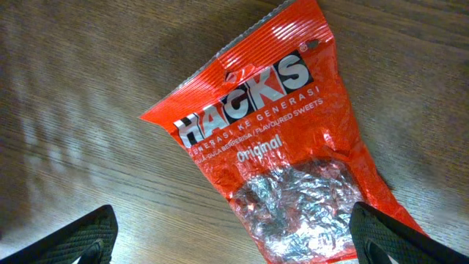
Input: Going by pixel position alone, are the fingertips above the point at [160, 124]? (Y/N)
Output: N.
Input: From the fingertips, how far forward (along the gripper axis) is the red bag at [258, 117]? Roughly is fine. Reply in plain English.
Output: Along the gripper's pointing direction, the red bag at [258, 117] lies ahead of the fingertips by 2 in.
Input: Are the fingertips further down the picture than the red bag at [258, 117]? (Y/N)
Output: Y.
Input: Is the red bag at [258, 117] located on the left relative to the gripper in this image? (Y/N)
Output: N
